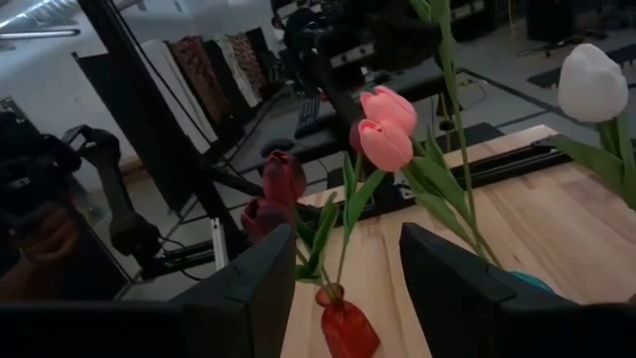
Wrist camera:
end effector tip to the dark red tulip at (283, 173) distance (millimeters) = 130
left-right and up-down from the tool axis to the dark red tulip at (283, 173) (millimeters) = 38 left, 21 down
